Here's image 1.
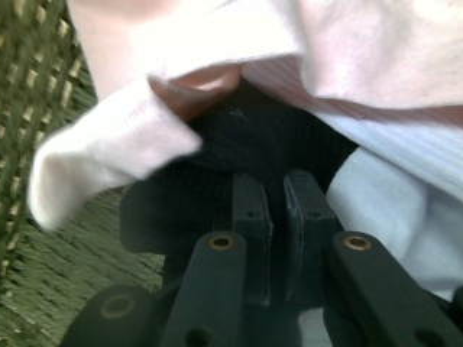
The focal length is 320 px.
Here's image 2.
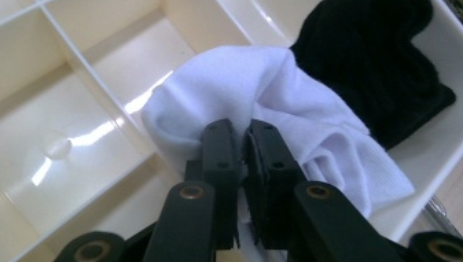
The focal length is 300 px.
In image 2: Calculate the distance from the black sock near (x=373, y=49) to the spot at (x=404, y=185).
60 mm
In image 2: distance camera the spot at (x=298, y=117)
95 mm
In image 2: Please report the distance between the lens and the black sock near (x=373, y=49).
123 mm
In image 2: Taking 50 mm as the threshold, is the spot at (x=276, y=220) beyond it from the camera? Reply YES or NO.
YES
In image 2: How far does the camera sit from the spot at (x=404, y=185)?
88 mm
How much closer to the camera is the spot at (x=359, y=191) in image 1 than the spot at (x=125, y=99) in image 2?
54 mm
